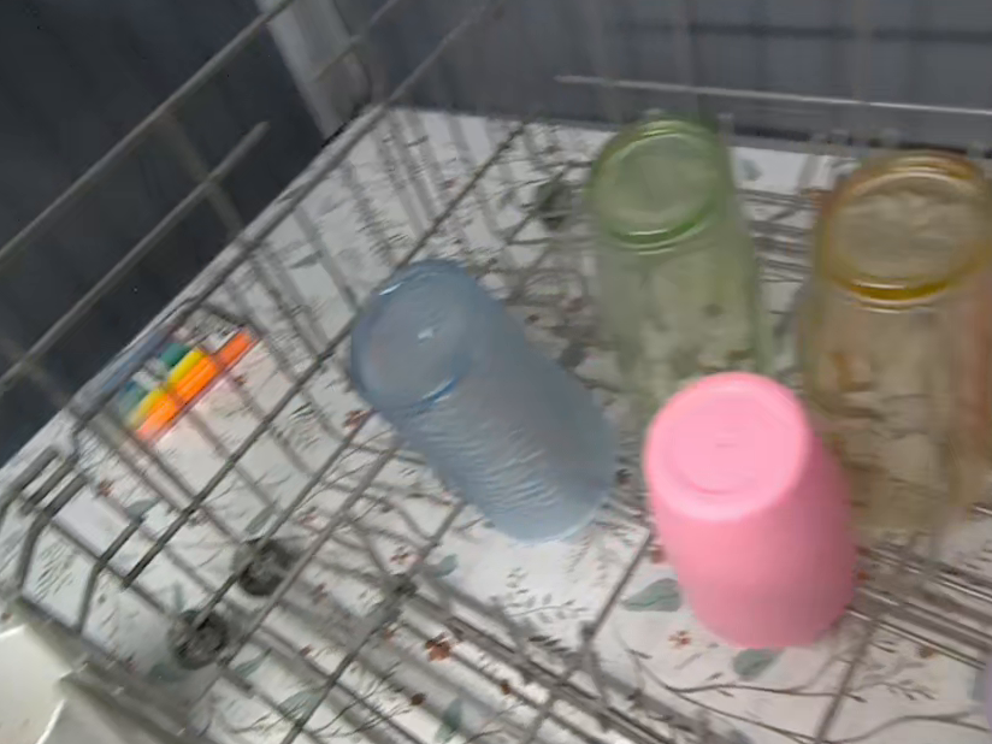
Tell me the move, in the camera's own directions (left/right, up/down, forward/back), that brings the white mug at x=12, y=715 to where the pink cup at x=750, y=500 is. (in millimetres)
353 mm to the right; 114 mm up; 165 mm back.
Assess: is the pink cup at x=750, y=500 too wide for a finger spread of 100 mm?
No.
